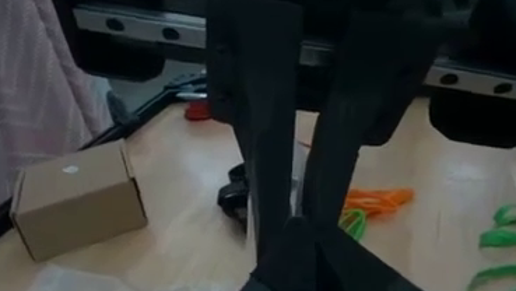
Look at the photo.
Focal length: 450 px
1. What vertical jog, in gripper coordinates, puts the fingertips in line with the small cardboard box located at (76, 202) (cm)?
It's 11.2 cm down.
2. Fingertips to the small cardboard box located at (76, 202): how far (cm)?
33.4 cm from the fingertips.
